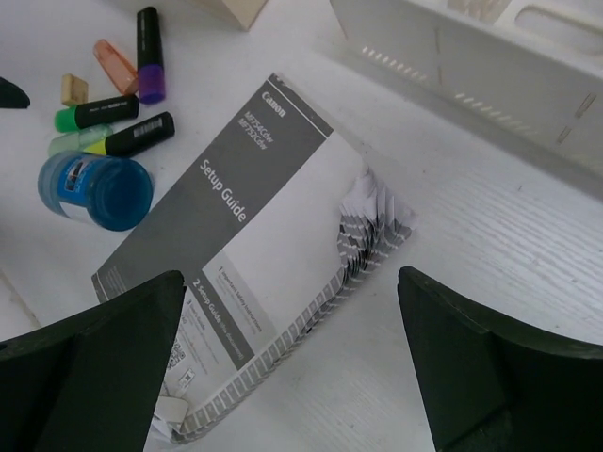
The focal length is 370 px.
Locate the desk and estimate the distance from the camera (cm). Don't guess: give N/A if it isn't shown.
(509, 282), 23.0 cm
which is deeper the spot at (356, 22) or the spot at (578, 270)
spot at (356, 22)
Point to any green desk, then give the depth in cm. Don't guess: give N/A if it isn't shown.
N/A
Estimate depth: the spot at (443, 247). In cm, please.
24.8
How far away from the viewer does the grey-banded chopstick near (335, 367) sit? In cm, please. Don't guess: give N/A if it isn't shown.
N/A
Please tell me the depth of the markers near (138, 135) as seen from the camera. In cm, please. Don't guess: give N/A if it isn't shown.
35.1
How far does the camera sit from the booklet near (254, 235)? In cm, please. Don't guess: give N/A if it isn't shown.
29.9
